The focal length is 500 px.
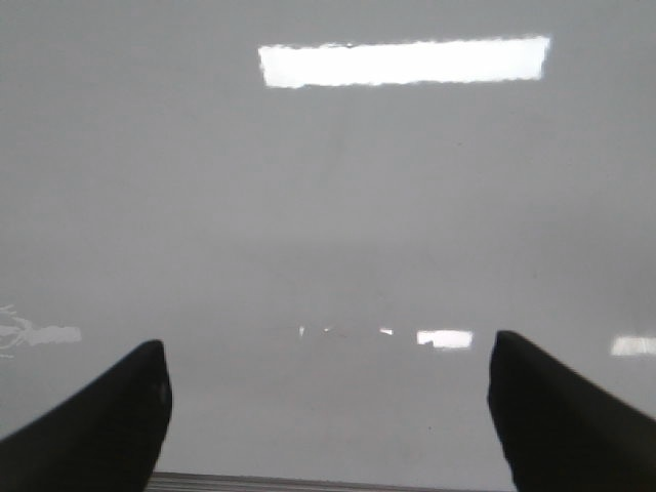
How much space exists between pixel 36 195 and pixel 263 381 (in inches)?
7.75

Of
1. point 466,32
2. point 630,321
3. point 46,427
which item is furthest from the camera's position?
point 466,32

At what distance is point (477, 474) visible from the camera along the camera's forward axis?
0.303m

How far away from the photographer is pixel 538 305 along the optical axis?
30.9 cm

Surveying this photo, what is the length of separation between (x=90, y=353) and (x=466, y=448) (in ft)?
0.798

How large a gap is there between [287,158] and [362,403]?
162mm

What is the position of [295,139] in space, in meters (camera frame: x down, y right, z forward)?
(-0.063, -0.024, 0.330)

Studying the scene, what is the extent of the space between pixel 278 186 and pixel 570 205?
0.604 feet

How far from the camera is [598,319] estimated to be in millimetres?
306

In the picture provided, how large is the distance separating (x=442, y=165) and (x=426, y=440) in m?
0.170

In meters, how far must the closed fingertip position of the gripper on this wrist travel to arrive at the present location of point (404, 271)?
0.205

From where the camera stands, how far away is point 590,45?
12.69 inches

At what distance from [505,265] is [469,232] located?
0.030m

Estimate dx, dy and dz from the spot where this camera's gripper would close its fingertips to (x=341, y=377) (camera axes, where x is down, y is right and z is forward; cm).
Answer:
(5.7, 0.5, 19.5)

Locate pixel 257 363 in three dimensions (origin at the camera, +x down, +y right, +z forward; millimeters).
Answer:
(81, -47, 317)

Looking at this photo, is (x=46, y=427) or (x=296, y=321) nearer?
(x=46, y=427)

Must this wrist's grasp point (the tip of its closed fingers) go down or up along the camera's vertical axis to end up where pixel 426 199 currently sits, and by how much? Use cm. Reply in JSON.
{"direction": "up", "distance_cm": 5.5}

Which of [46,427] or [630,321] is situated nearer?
[46,427]

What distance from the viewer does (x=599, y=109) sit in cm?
31.8

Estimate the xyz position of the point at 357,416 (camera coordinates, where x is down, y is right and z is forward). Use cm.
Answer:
(11.2, 1.5, 31.0)

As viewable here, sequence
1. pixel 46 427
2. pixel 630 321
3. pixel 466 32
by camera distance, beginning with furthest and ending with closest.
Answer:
1. pixel 466 32
2. pixel 630 321
3. pixel 46 427

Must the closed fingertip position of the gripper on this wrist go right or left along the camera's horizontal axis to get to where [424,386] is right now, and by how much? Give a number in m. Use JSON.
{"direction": "right", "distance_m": 0.056}

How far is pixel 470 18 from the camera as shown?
12.94 inches

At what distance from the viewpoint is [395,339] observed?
31.3 centimetres

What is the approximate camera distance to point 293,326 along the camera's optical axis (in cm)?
31.8

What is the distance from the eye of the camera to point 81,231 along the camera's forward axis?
0.334 m

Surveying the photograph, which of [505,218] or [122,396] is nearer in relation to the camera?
[122,396]
